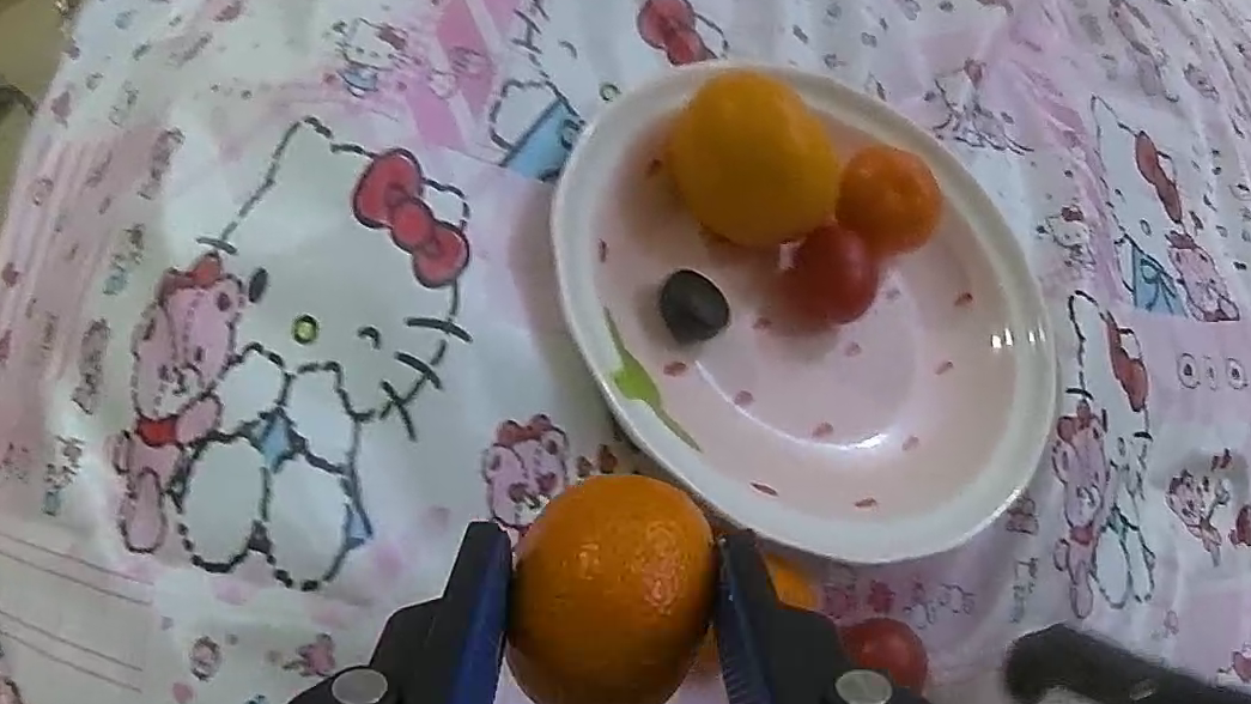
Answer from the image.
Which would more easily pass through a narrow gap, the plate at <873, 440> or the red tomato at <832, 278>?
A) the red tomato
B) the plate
A
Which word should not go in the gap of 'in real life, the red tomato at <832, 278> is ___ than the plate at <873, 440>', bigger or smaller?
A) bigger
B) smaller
A
